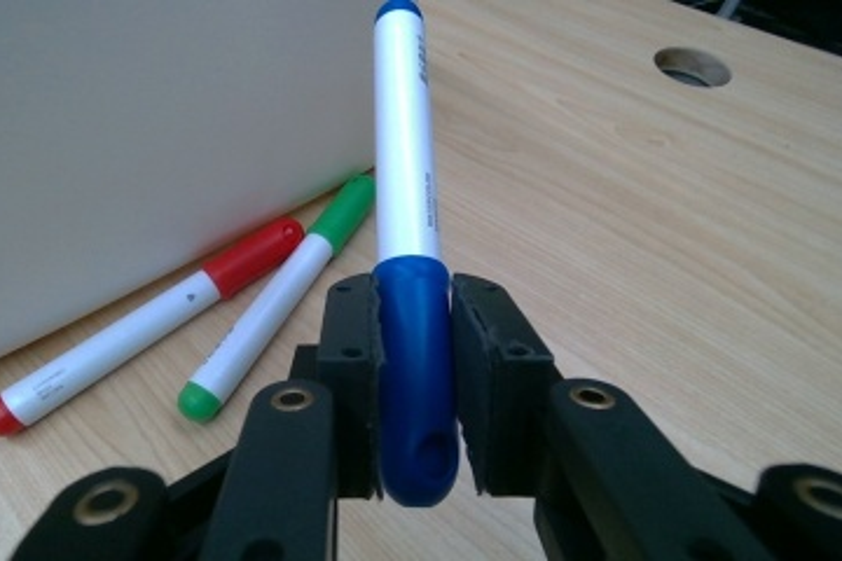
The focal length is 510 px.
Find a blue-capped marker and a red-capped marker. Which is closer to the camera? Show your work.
Blue-capped marker: pixel (417, 428), depth ~ 8.6 cm
Red-capped marker: pixel (29, 400), depth ~ 17.3 cm
Compare the depths: 8.6 < 17.3
Closer: blue-capped marker
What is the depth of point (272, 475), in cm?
5.5
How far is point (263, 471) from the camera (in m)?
0.056
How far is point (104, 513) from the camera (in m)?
0.054
